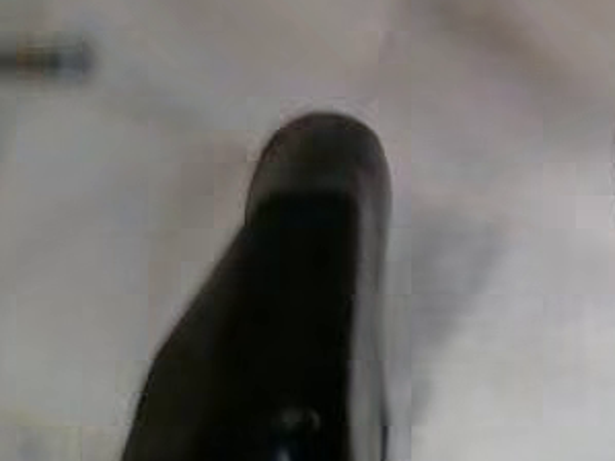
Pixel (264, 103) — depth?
66 cm
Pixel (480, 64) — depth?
62 cm
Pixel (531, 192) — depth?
62 cm
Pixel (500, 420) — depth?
63 cm
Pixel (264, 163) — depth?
9 cm
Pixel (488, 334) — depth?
63 cm
